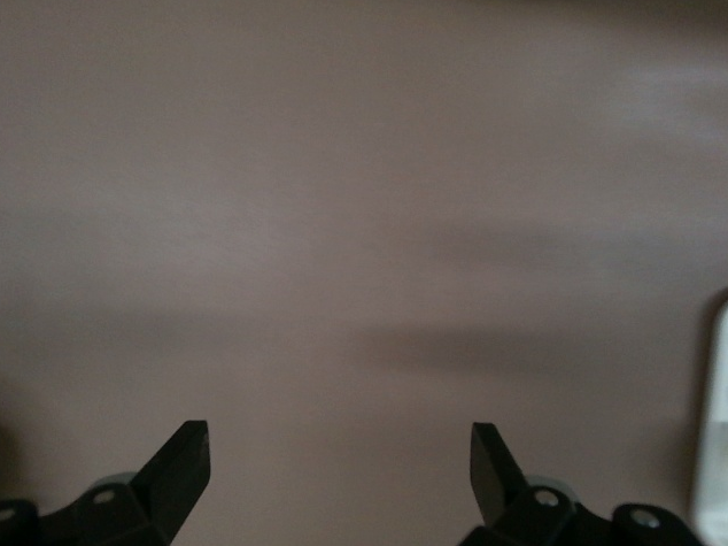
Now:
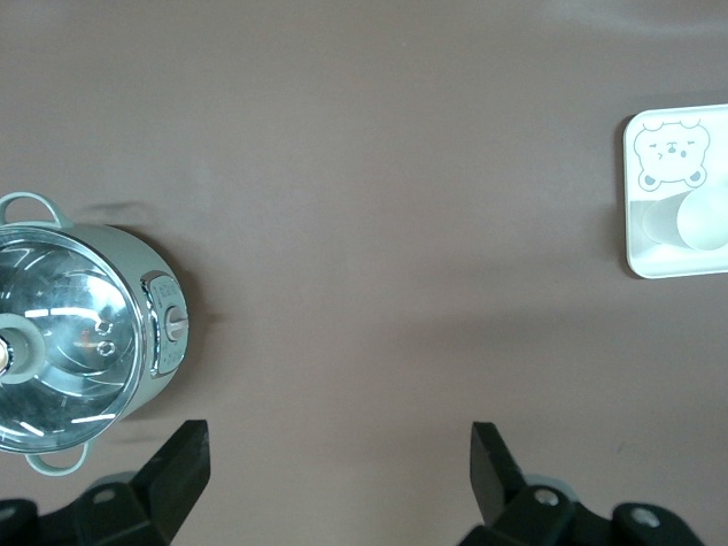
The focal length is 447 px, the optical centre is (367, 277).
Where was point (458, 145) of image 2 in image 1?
[445, 295]
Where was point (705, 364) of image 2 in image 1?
out of view
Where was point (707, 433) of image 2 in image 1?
out of view
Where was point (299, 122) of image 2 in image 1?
[196, 225]
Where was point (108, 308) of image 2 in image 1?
out of view
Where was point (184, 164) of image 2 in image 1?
[12, 265]
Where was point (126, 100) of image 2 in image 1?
out of view
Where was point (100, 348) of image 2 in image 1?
out of view
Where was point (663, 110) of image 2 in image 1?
out of view
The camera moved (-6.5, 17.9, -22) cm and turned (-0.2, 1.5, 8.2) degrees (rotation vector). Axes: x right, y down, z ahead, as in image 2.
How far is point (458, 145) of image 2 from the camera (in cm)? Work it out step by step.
In image 1: (445, 295)
Lens distortion: small
Without the rotation = (445, 295) rotated by (0.2, -1.5, -8.2) degrees = (435, 283)
Disparity in y = 283 − 145 = 138 px
Pixels from centre = 283 − 277 = 6 px
Depth = (focal length × move down − pixels from centre × move ahead) ÷ disparity = (447 × 17.9 − 6 × (-22)) ÷ 138 = (8001.3 − (-132)) ÷ 138 = 8133.3 ÷ 138 = 58.9 cm
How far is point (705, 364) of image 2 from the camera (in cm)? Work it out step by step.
In image 1: out of view, so can't triangulate
Depth by eye ≈ 61.8 cm
